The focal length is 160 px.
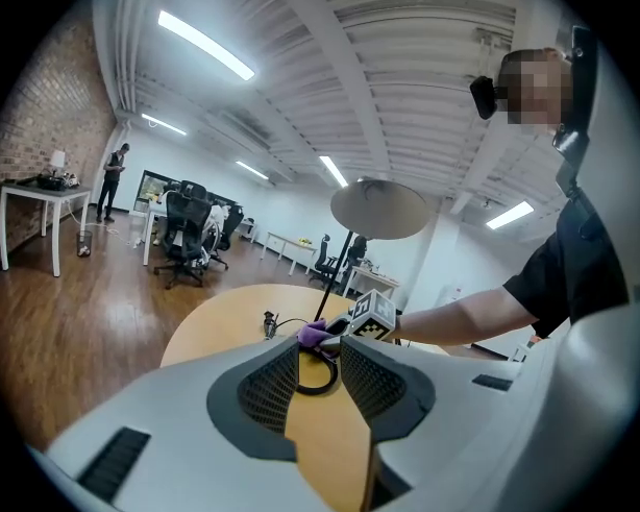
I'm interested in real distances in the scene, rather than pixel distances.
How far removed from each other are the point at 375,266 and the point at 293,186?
3641 millimetres

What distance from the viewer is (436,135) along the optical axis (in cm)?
154.3

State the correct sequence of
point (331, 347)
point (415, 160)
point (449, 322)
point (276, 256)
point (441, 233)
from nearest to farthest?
1. point (449, 322)
2. point (331, 347)
3. point (415, 160)
4. point (441, 233)
5. point (276, 256)

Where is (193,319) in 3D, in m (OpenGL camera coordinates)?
(-0.301, -0.152, -0.301)

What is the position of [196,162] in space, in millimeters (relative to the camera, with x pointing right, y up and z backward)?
(-3531, 2676, -3411)

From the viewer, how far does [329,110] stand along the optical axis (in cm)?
187.9

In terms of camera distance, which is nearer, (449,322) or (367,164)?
(449,322)

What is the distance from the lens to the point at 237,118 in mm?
2297

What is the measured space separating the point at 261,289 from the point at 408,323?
555mm

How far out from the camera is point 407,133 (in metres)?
1.80

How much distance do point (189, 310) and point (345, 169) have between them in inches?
158.50

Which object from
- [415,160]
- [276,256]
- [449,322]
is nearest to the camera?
[449,322]

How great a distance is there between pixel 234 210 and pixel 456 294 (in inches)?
175.08

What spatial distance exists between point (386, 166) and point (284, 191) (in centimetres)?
344.6

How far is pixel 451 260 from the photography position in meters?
2.77

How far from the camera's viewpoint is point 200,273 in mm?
1851

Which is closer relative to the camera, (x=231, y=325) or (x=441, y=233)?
(x=231, y=325)

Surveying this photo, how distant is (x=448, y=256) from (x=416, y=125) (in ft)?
8.47

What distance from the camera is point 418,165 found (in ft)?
7.75

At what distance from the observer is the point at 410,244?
3.30m

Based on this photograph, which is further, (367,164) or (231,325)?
(367,164)

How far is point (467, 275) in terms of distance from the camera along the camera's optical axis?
2.61 metres

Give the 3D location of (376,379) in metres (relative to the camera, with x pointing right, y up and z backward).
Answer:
(0.031, -0.067, -0.070)
